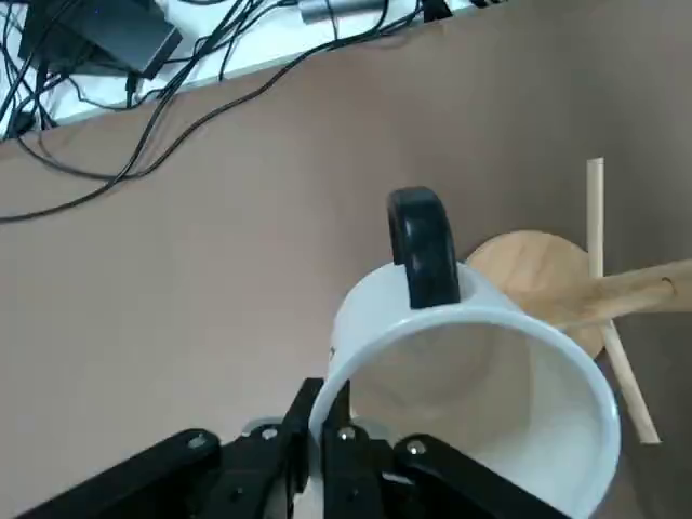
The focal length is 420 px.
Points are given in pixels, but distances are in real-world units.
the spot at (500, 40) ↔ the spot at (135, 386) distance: 53.6 centimetres
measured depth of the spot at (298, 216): 44.4 centimetres
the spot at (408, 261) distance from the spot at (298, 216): 33.0 centimetres
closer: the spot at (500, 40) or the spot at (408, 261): the spot at (408, 261)
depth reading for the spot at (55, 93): 49.7 centimetres
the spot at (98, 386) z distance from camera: 43.6 centimetres
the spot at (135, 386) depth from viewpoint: 43.3 centimetres
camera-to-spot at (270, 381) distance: 42.3 centimetres
